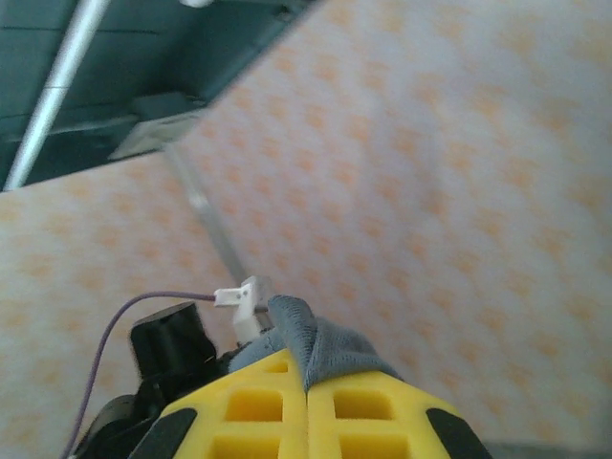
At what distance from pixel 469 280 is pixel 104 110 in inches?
175.43

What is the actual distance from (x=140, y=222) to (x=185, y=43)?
3.500 m

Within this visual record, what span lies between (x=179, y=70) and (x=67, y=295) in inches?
148.34

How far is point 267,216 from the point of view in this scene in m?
0.912

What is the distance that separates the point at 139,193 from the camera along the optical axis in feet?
2.897

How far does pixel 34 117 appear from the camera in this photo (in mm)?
3270

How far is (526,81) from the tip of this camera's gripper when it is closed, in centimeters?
58.6

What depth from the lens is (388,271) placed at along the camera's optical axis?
0.780m

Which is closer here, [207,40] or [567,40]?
[567,40]

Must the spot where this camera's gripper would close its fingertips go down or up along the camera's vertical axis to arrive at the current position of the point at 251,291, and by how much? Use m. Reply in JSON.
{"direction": "down", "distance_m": 0.039}

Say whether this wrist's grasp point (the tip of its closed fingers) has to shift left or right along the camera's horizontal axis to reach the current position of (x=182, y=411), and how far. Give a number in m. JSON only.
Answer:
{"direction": "left", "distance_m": 0.022}

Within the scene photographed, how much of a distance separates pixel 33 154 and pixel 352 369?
14.565 ft

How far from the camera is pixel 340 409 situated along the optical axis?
2.79 inches

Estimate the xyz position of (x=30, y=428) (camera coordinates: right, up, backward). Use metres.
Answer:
(-0.467, -0.338, -0.620)

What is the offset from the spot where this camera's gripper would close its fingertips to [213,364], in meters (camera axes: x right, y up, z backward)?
(-0.093, -0.098, -0.266)

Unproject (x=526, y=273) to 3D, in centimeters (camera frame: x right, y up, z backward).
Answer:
(36.7, -7.9, -62.8)

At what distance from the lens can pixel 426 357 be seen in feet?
2.651

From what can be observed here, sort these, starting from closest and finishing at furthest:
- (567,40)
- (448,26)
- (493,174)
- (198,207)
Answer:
(567,40) → (448,26) → (493,174) → (198,207)

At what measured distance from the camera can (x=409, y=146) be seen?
2.155 feet

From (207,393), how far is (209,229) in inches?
37.50

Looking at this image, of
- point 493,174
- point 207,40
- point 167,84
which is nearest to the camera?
point 493,174

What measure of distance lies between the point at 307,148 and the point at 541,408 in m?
0.678

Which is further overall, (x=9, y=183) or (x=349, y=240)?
(x=9, y=183)

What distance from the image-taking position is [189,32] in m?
3.643

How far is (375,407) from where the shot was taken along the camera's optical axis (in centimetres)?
7.2

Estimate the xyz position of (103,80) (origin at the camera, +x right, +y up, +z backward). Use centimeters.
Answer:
(-213.0, 150.4, -382.6)

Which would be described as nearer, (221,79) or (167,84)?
(221,79)
